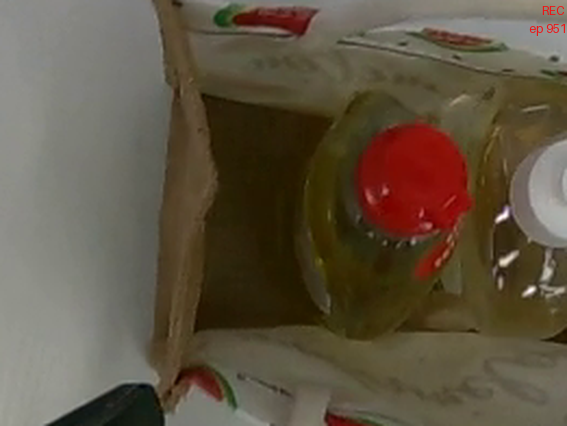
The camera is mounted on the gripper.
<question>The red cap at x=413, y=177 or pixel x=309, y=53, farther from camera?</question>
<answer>pixel x=309, y=53</answer>
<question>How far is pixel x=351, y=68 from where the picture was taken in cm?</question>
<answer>30.3 centimeters</answer>
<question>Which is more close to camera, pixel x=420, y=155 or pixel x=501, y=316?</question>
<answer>pixel x=420, y=155</answer>
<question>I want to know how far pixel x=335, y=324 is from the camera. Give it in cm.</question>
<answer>30.7 centimeters</answer>
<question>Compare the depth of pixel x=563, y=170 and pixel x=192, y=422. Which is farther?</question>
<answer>pixel x=192, y=422</answer>
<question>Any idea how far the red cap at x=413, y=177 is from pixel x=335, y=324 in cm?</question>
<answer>10.3 centimeters</answer>
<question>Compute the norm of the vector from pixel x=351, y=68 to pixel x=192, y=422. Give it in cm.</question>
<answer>19.4 centimeters</answer>
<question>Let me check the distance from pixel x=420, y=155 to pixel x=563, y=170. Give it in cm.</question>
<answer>4.8 centimeters</answer>
